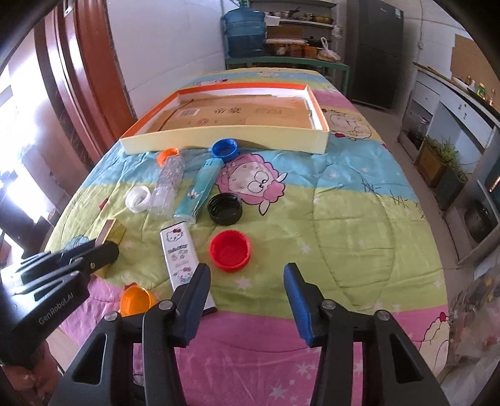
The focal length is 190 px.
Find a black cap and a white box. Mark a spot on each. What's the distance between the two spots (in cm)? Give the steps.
Black cap: at (224, 207), depth ≈ 17.0 cm
White box: at (181, 258), depth ≈ 13.6 cm
Gap in the image plane ≈ 5.0 cm
Depth gap = 17.0 − 13.6 = 3.4 cm
Distance = √(gap in the image plane² + depth gap²) = √(5.0² + 3.4²) = 6.0 cm
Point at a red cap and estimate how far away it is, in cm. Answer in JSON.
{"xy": [230, 247], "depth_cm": 14.8}
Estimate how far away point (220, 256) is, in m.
0.144
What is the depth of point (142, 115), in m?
0.392
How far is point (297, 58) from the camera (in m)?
0.858
